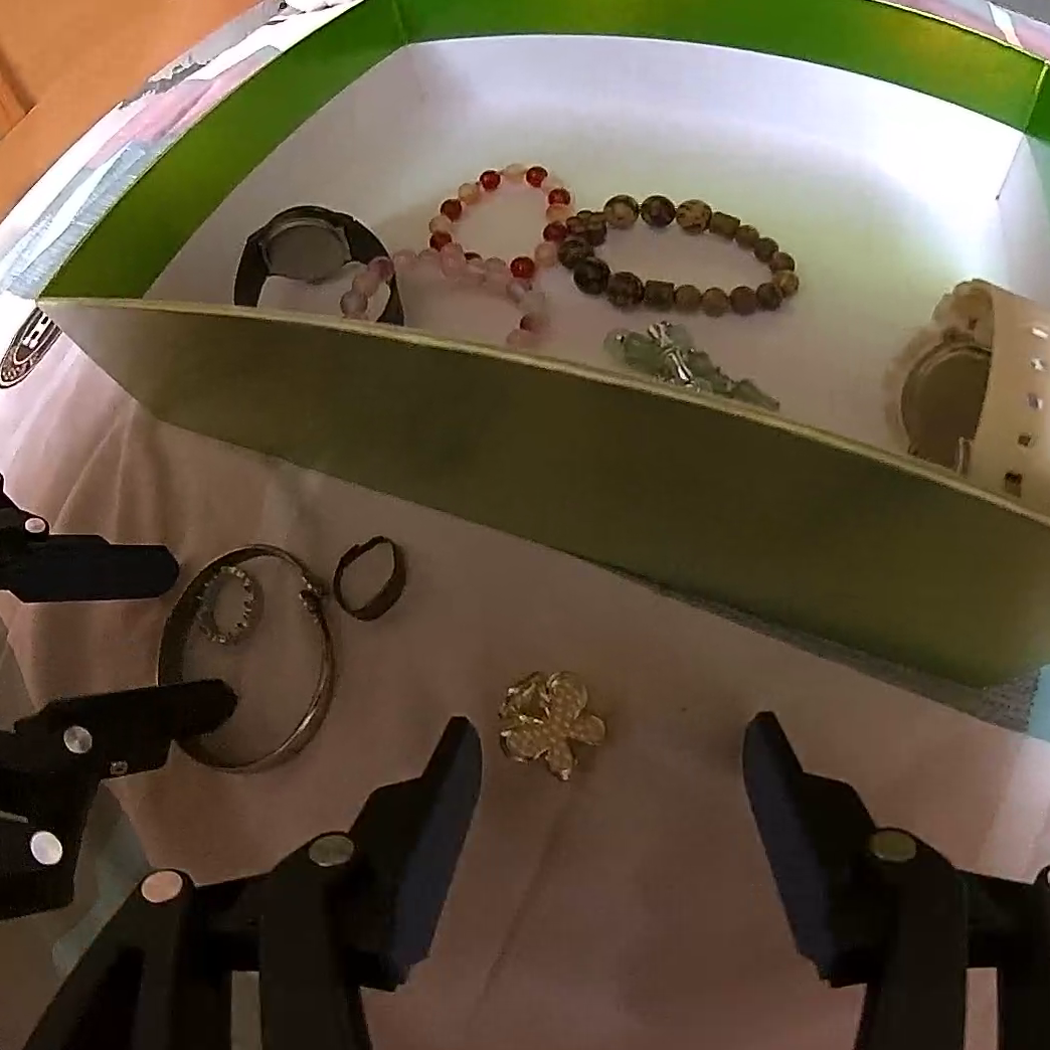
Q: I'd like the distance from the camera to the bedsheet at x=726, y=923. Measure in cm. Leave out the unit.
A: 11.3
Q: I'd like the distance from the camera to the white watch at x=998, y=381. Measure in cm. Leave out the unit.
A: 8.7
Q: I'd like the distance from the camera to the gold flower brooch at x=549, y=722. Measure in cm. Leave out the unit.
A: 12.9
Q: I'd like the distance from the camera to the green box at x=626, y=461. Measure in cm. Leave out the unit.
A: 9.3
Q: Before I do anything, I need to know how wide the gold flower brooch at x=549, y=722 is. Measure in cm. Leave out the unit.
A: 2.1
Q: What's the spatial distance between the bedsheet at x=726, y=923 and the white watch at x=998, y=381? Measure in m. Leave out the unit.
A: 0.116
